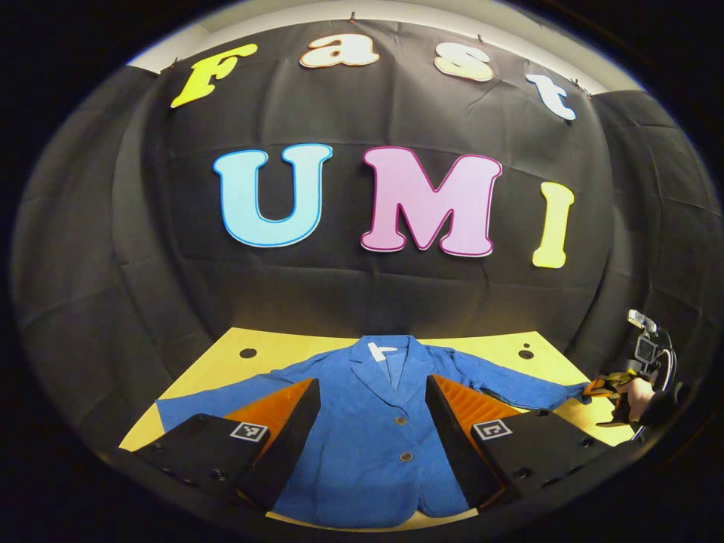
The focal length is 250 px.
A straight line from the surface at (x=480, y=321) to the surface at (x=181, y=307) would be 1.06 m long.
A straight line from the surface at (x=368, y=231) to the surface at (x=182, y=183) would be 0.62 m long.
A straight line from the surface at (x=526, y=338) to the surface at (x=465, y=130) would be 0.75 m long.
